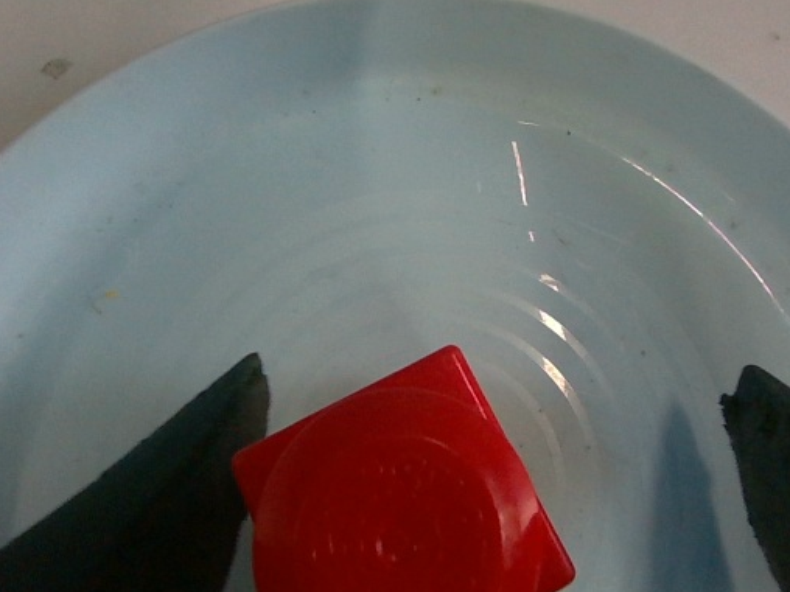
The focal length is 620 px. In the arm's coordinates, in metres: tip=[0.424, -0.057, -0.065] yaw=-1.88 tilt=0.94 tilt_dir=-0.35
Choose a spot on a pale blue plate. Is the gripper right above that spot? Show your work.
Pale blue plate: at (244, 160)
Going straight down, the gripper lands at: (484, 389)
Offset right in the image ≈ -0.049 m
Offset up in the image ≈ 0.044 m
Image right, in the arm's axes = (cos(yaw), sin(yaw)) = (cos(-1.88), sin(-1.88)) = (-0.304, -0.953)
Image up, in the arm's axes = (-sin(yaw), cos(yaw)) = (0.953, -0.304)
Move = offset right · image right + offset up · image up = -0.049 · (-0.304, -0.953) + 0.044 · (0.953, -0.304) = (0.057, 0.033) m
Target = tip + move = (0.424, -0.057) + (0.057, 0.033) = (0.481, -0.024) m
Length of the move = √(0.057² + 0.033²) = 0.066 m
Lined up (within 0.02 m)? 0.066 ≥ 0.02, so no
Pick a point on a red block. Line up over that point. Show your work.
Red block: at (400, 479)
Going straight down, the gripper lands at: (484, 389)
Offset right in the image ≈ -0.014 m
Offset up in the image ≈ -0.017 m
Image right, in the arm's axes = (cos(yaw), sin(yaw)) = (cos(-1.88), sin(-1.88)) = (-0.304, -0.953)
Image up, in the arm's axes = (-sin(yaw), cos(yaw)) = (0.953, -0.304)
Move = offset right · image right + offset up · image up = -0.014 · (-0.304, -0.953) + (-0.017) · (0.953, -0.304) = (-0.012, 0.019) m
Target = tip + move = (0.424, -0.057) + (-0.012, 0.019) = (0.412, -0.038) m
Length of the move = √((-0.012)² + 0.019²) = 0.022 m
Lined up to begin with (within 0.02 m)? 0.022 ≥ 0.02, so no
